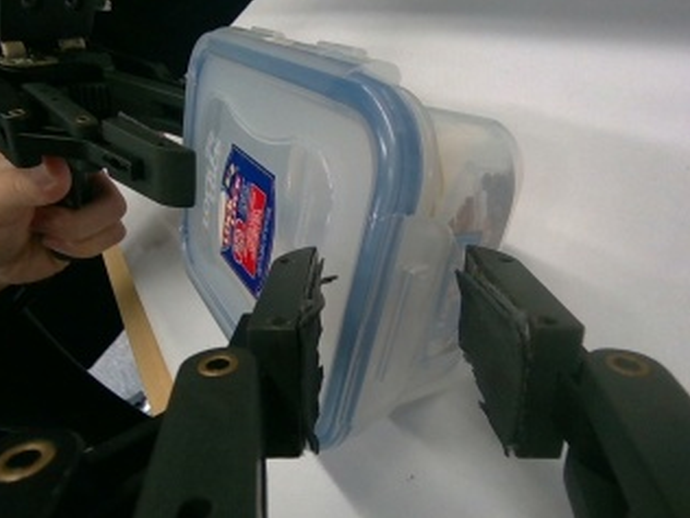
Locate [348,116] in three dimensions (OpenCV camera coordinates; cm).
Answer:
(0.1, -2.9, 9.7)

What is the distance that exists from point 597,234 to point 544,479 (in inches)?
2.83

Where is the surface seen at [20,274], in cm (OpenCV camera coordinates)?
(-18.4, 0.9, 27.1)

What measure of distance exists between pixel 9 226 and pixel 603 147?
26.0cm

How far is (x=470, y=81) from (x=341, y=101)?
13.2cm

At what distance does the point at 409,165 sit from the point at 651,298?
0.275 ft

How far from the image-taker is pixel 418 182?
8.8 centimetres

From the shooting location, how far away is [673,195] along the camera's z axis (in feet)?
0.440

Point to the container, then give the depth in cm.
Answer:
(326, 162), 10.5 cm

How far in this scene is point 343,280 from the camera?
0.316 feet

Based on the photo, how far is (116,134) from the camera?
0.174 metres

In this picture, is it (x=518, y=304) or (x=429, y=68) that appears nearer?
(x=518, y=304)

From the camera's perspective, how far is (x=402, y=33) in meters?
0.259

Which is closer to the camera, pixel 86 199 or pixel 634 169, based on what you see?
pixel 634 169

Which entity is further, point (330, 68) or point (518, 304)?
point (330, 68)

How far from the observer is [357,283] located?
9.3cm

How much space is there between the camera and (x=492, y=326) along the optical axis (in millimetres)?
83

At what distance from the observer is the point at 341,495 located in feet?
0.489
